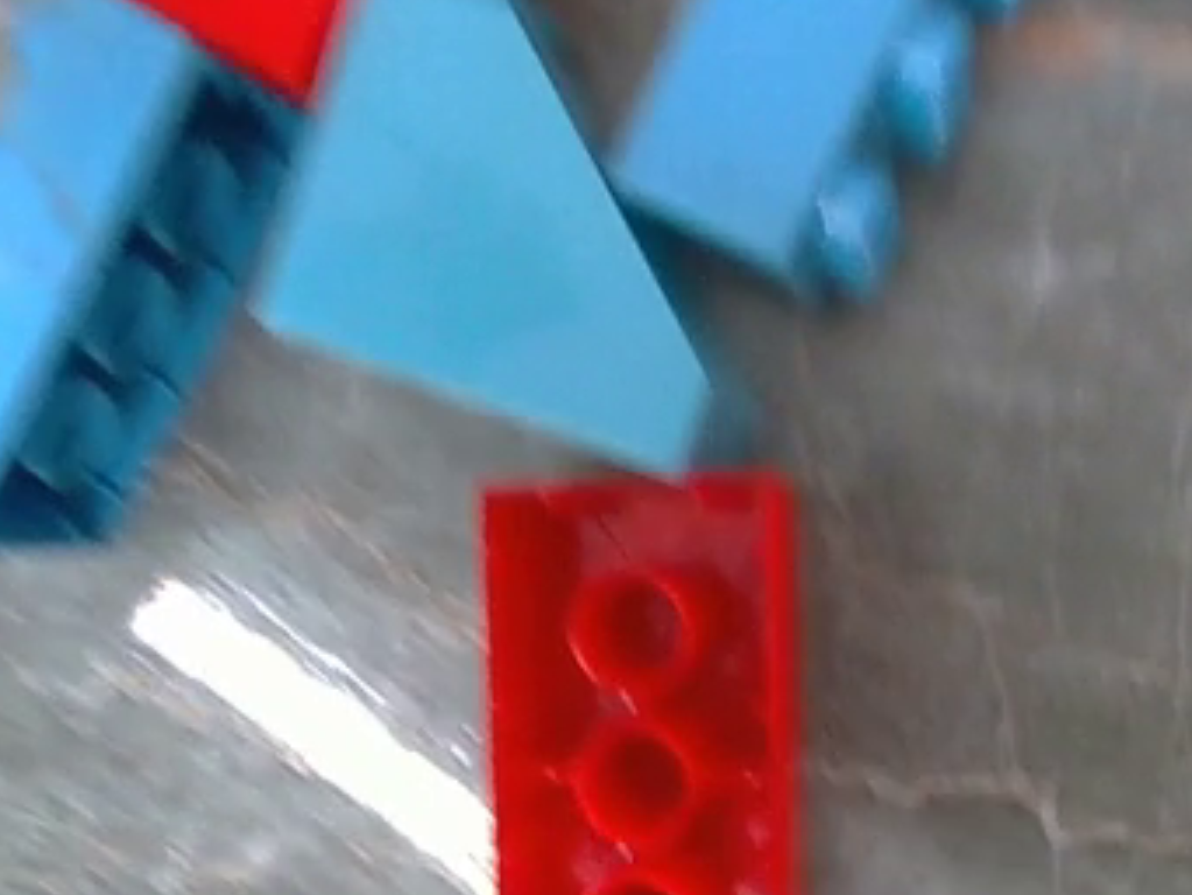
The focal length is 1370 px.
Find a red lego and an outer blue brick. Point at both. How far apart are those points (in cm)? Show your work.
Red lego: at (641, 599), depth ~ 14.6 cm
Outer blue brick: at (64, 302), depth ~ 14.7 cm
Offset across the image ~ 7.0 cm
Depth offset = 14.7 - 14.6 = 0.1 cm
Straight-line distance = sqrt(offset across the image**2 + depth offset**2) = sqrt(7.0**2 + 0.1**2) = 7.0 cm
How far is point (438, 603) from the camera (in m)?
0.17
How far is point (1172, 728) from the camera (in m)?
0.15
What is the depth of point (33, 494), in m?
0.17
